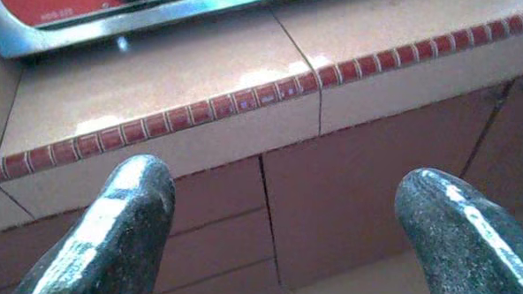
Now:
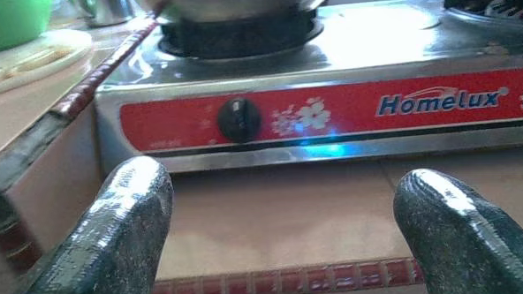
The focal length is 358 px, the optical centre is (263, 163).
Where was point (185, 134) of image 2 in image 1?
[74, 1]
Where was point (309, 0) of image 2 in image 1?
out of view
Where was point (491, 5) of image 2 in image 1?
out of view
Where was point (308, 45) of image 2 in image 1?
out of view
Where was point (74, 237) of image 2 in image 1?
on the gripper
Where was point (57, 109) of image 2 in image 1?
out of view
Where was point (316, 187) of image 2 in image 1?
[216, 39]
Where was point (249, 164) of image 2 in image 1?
[147, 24]
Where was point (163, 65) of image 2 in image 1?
out of view
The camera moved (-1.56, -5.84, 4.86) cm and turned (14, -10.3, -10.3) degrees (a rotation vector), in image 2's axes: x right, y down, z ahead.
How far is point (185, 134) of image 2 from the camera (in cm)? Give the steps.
In image 1: (74, 1)
Lens distortion: small
Without the rotation = (74, 1) rotated by (-14, 10.3, 10.3) degrees = (181, 83)
Parallax in y = 83 - 134 = -51 px
Pixels from centre = 83 - 163 = -80 px
Depth = (focal length · move down - pixels from centre · move ahead) / parallax = (358 · (-5.84) - (-80) · 4.86) / (-51) = (-2090.72 - (-388.8)) / (-51) = -1701.92 / (-51) = 33.4 cm
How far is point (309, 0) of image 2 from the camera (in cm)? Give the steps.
In image 1: out of view, so can't triangulate
Estimated depth ≈ 37.6 cm
